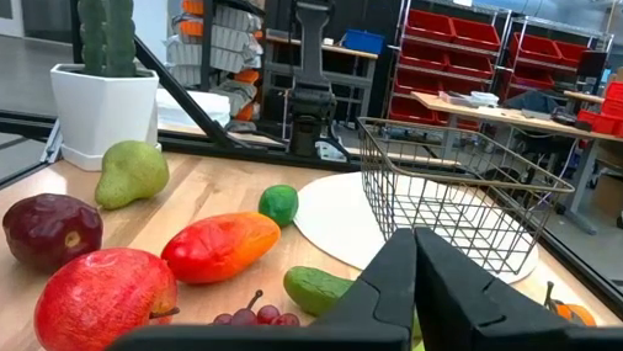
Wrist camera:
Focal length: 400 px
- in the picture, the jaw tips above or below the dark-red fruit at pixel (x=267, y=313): Above.
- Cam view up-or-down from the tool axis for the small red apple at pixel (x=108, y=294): Down.
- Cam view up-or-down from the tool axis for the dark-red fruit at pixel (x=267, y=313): Down.
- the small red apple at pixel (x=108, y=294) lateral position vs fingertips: 175 millimeters left.
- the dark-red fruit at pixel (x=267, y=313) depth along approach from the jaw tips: 149 millimeters.
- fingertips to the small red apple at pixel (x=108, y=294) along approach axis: 108 millimeters.
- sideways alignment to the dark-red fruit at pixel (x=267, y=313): 90 millimeters left.
